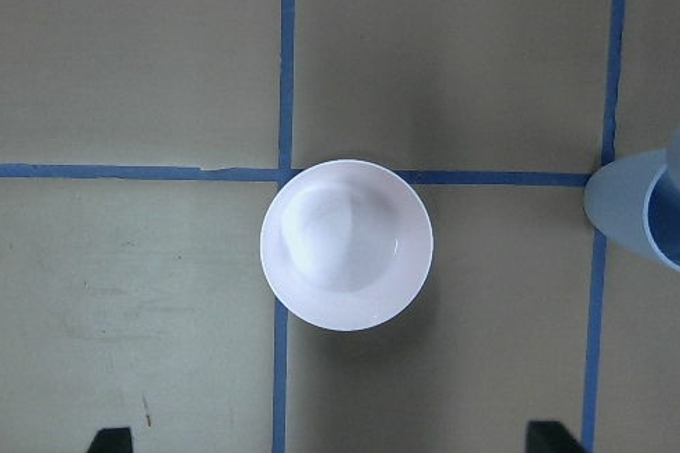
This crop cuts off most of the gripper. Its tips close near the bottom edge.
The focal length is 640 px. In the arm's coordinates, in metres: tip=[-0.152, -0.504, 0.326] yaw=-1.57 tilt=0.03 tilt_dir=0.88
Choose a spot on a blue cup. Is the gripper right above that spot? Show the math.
Blue cup: pixel (636, 204)
Where the gripper would land: (302, 245)
Offset right in the image: about 0.203 m
Offset up in the image: about 0.038 m
Image right, in the arm's axes = (cos(yaw), sin(yaw)) = (cos(-1.57), sin(-1.57)) = (0.001, -1.000)
Image up, in the arm's axes = (-sin(yaw), cos(yaw)) = (1.000, 0.001)
Move = offset right * image right + offset up * image up = 0.203 * (0.001, -1.000) + 0.038 * (1.000, 0.001) = (0.038, -0.203) m
New position = tip + move = (-0.152, -0.504) + (0.038, -0.203) = (-0.114, -0.707) m
Distance to move = sqrt(0.038^2 + (-0.203)^2) = 0.207 m
Lined up (within 0.02 m)? 0.207 >= 0.02, so no
